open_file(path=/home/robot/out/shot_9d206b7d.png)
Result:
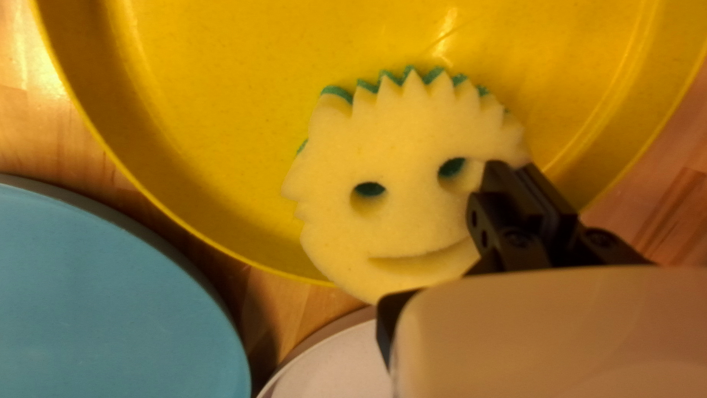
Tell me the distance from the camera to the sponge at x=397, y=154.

The depth is 14.9 cm.

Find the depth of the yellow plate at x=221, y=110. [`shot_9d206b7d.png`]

Around 17.2 cm.

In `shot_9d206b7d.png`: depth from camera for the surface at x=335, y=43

Roughly 16.3 cm from the viewpoint.

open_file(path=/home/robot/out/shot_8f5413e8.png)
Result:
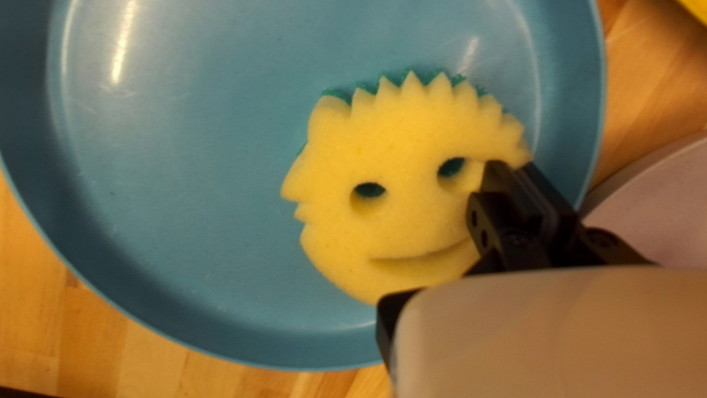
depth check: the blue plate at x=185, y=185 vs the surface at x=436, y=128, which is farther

Farther: the blue plate at x=185, y=185

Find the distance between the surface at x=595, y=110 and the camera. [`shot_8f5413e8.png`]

Close to 16.2 cm.

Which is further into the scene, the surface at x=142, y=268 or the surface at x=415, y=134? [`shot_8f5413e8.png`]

The surface at x=142, y=268 is the farther one.

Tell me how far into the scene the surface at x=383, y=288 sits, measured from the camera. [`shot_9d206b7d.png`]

The camera is 17.3 cm from the surface at x=383, y=288.

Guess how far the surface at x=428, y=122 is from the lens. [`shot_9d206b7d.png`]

The surface at x=428, y=122 sits about 14.5 cm away.

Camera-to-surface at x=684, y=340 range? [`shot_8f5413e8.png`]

Looks like 6.4 cm.

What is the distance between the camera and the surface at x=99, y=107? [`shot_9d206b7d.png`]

Close to 15.1 cm.

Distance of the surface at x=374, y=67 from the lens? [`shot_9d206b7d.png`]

The camera is 16.9 cm from the surface at x=374, y=67.

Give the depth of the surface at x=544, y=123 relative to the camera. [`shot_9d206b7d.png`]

The depth is 18.5 cm.

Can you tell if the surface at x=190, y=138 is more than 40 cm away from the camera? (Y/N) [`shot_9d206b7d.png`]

N

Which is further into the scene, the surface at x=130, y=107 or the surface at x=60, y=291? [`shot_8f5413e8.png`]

The surface at x=60, y=291 is further.

